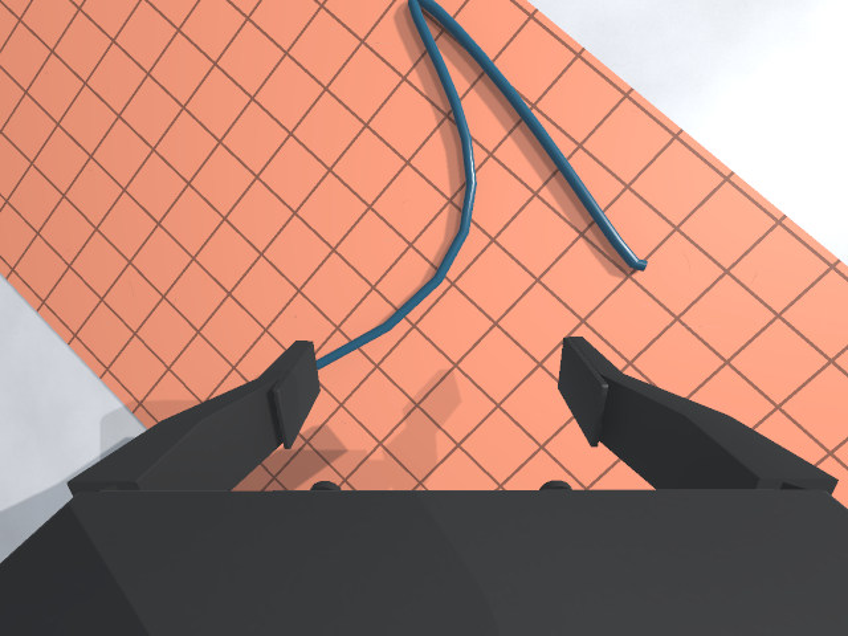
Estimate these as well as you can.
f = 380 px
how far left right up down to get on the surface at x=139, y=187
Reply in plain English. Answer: 16.2 cm to the left and 5.1 cm up, then it's aligned.
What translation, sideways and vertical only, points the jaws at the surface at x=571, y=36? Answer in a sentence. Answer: Move 6.0 cm to the right and 11.6 cm up.
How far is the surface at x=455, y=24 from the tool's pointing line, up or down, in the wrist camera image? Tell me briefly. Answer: Approximately 12.1 cm up.
